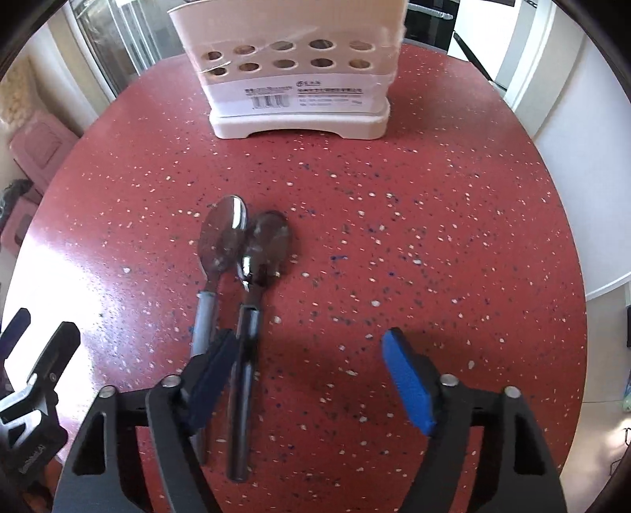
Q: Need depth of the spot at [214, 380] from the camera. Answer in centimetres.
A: 8.0cm
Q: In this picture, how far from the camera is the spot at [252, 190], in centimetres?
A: 16.1cm
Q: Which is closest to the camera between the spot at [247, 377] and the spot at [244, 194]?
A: The spot at [247, 377]
